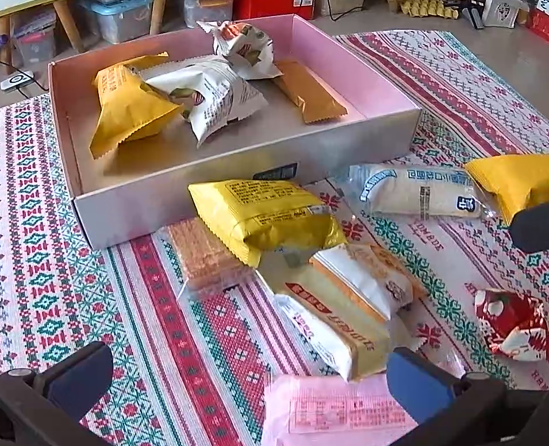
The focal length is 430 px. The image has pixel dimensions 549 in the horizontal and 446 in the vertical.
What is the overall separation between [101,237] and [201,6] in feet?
3.72

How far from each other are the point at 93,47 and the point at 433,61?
1.02 metres

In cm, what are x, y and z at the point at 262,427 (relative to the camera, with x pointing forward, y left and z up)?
(19.3, 0.5, -10.0)

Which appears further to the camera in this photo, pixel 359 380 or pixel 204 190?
pixel 204 190

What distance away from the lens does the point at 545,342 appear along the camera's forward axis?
7.56 inches

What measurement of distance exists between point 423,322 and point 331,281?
0.07 meters

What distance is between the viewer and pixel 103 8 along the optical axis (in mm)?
1053

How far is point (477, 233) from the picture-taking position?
0.29 metres

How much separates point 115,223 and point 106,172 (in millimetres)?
73

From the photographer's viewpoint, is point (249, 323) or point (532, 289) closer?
point (249, 323)

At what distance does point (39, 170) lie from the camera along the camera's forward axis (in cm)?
30.0

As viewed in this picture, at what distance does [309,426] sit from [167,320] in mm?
102

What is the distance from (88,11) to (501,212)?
1251 mm

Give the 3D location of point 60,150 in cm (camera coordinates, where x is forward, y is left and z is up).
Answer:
(24.7, 13.6, 4.8)

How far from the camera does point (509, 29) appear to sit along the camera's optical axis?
5.385 feet

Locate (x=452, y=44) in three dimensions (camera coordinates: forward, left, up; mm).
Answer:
(518, -246, 247)

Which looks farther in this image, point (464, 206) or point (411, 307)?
point (464, 206)

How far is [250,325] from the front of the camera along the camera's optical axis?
0.23 metres

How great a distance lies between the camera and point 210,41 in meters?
0.39

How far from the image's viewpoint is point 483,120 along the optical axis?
15.62 inches

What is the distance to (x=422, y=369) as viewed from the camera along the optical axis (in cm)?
10.9

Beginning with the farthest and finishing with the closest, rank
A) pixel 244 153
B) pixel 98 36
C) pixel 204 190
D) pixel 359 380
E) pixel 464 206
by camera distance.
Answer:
pixel 98 36, pixel 464 206, pixel 244 153, pixel 204 190, pixel 359 380

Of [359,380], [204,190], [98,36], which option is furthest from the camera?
[98,36]
